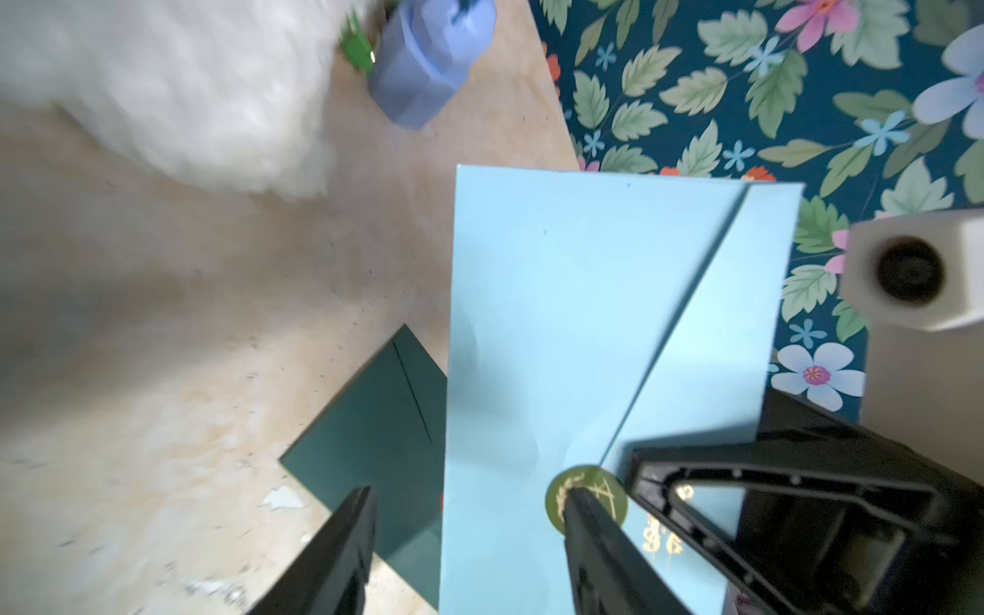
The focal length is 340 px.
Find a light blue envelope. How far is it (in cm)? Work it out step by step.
Position in the image: (602, 351)
Edge pixels: (448, 390), (760, 406)
Apparent span = sqrt((760 - 448)^2 + (406 - 390)^2) = 312 px
True span ≈ 9.8 cm
Depth = focal length * true span / apparent span = 340 * 9.8 / 312 = 10.7 cm
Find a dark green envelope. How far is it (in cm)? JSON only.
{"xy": [374, 441], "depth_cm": 21.5}
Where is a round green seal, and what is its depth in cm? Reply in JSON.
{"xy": [589, 477], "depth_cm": 11.1}
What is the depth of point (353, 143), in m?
0.243
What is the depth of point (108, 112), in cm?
11.4
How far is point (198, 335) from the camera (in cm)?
16.7
